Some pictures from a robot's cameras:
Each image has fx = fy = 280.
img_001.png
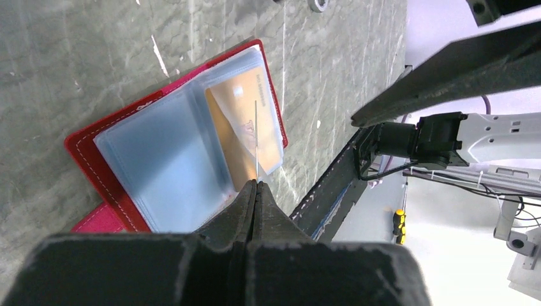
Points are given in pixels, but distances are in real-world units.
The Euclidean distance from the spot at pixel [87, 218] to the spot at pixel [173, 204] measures five centimetres.
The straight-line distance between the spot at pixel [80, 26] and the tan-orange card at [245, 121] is eleven centimetres.
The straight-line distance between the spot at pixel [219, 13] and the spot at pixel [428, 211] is one hundred ten centimetres.
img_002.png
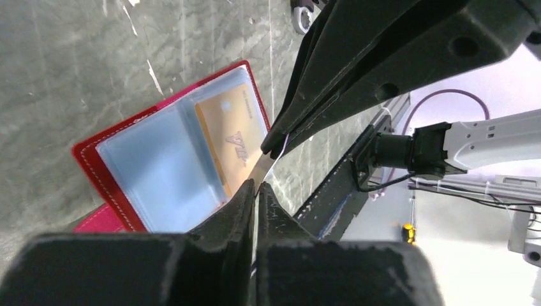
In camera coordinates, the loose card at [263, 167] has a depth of sixteen centimetres.
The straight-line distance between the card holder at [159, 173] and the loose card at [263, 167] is eight centimetres.
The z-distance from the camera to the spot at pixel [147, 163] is eighteen centimetres.
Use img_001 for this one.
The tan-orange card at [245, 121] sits twenty-one centimetres from the camera.
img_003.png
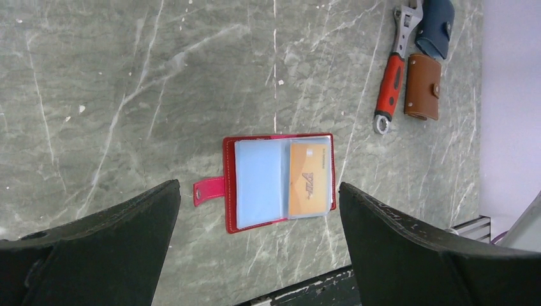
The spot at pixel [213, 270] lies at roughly twenty-nine centimetres from the camera.
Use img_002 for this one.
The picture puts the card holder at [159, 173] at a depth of nineteen centimetres.
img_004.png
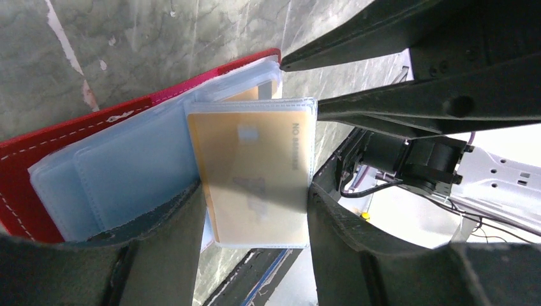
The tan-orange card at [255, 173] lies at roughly thirteen centimetres from the camera.
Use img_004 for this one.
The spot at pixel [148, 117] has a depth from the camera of eleven centimetres.
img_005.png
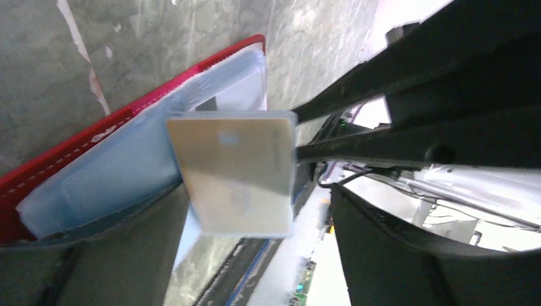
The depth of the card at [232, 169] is thirteen centimetres.
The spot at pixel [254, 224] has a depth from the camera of fifteen centimetres.
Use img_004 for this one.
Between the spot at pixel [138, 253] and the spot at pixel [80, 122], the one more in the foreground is the spot at pixel [138, 253].
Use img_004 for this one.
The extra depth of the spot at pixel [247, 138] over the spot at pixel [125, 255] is six centimetres.
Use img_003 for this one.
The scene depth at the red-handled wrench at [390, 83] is forty-three centimetres.
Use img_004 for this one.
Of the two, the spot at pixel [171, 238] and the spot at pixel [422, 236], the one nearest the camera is the spot at pixel [171, 238].
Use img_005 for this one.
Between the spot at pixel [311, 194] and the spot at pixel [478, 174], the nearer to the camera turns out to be the spot at pixel [311, 194].
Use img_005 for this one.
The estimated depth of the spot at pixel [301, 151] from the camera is thirteen centimetres.
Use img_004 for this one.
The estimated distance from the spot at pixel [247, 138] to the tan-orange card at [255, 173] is two centimetres.
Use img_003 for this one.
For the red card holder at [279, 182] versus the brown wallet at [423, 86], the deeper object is the brown wallet.
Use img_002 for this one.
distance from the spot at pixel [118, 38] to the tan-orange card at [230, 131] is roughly ten centimetres
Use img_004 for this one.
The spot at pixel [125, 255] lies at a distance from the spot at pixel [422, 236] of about one hundred twenty-one centimetres.
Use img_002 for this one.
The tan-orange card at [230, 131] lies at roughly twenty-three centimetres from the camera.
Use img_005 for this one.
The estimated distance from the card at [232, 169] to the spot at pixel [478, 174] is eighty-three centimetres.
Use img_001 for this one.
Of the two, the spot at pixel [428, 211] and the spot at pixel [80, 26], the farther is the spot at pixel [428, 211].
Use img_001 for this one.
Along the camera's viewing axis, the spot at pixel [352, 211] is forty-nine centimetres out.
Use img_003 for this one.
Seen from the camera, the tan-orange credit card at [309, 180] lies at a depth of thirty-four centimetres.
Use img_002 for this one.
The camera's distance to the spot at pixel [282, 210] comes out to ten centimetres.
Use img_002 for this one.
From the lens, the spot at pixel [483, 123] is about thirty-seven centimetres away.
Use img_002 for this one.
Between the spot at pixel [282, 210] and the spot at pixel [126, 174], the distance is twelve centimetres.
